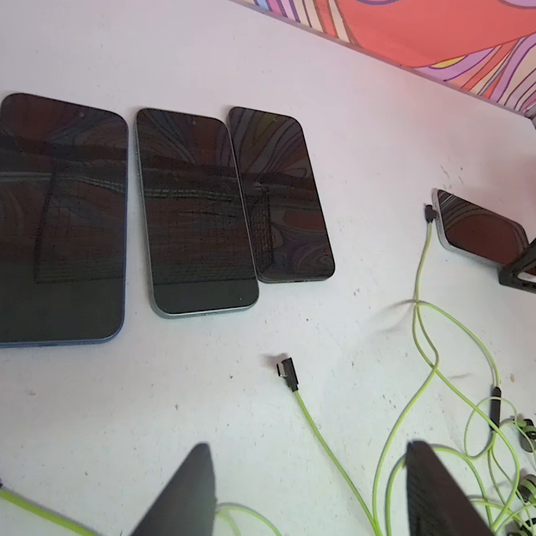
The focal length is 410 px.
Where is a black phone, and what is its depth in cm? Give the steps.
Location: (194, 215)
Edges: (186, 113), (207, 312)
Size in pixels = √((207 - 186)² + (312 - 113)²) = 200 px
Real size ≈ 14.8 cm
Distance = focal length × real size / size in pixels = 410 × 14.8 / 200 = 30.3 cm
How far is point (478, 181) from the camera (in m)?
0.530
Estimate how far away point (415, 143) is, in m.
0.492
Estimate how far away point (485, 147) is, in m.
0.583
